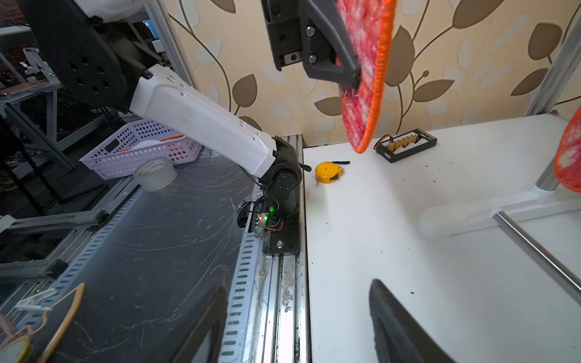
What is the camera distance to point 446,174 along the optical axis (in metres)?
0.45

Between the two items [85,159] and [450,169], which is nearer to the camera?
[450,169]

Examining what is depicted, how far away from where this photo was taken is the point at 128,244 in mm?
457

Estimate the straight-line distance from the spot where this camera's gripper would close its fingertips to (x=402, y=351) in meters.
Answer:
0.04

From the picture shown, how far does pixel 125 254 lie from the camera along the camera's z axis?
1.439 feet

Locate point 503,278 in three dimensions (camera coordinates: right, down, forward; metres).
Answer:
(0.298, 0.136, 0.292)

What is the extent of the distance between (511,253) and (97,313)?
68.5 centimetres

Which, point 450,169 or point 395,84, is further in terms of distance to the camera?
point 395,84

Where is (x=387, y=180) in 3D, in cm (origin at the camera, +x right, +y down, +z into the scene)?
(21.5, 0.6, 47.3)

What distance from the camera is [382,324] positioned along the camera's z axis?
8.7 cm

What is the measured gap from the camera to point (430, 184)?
443 millimetres

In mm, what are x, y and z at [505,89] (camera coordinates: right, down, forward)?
(615, -241, 594)

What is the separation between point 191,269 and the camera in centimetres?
38.4

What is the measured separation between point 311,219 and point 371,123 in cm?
32.1

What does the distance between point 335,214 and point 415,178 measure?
7.91 inches

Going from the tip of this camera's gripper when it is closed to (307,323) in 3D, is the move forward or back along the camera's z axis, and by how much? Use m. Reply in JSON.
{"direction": "forward", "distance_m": 0.199}

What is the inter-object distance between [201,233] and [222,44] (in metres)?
0.46

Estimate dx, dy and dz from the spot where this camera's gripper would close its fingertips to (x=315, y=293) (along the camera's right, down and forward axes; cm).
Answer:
(3.1, 12.0, 22.5)

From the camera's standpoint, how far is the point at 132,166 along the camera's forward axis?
649 millimetres

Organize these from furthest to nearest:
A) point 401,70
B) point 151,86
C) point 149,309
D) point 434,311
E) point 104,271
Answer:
point 401,70 > point 104,271 > point 149,309 > point 434,311 > point 151,86

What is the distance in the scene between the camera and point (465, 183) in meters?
0.43

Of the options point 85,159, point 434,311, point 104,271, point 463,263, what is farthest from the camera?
point 85,159

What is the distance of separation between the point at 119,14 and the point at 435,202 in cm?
54.4

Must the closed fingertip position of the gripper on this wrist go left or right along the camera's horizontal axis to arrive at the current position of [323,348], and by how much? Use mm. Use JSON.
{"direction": "right", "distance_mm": 37}

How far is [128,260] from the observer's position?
42.4 cm

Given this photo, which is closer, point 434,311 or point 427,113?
point 434,311

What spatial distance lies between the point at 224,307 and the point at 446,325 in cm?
31.1
